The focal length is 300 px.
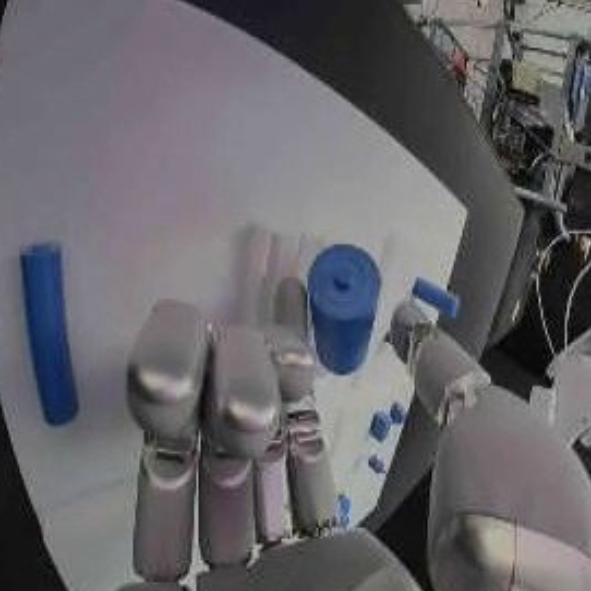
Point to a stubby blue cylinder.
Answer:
[343,304]

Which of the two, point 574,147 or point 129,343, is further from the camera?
point 574,147

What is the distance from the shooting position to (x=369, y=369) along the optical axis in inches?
9.07

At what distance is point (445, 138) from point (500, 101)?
1.204 m

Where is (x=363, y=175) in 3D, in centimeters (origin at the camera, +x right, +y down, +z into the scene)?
(4.0, -6.0, 17.4)

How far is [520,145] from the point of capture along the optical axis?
104.8cm

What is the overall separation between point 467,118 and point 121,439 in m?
0.334

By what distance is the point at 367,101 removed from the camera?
16.3cm

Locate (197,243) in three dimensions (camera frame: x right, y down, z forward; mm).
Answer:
(-43, -19, 127)

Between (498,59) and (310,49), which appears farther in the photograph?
(498,59)

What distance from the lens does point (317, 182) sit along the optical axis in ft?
0.513

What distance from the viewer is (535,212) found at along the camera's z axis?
1039 millimetres

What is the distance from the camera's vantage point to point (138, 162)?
0.104 m

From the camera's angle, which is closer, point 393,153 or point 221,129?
point 221,129

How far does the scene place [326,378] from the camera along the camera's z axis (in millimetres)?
197

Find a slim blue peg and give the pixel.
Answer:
[44, 332]

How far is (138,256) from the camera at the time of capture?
0.369 feet

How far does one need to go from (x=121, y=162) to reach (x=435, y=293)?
0.216 meters

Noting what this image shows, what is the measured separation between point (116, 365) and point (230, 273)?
0.201 feet
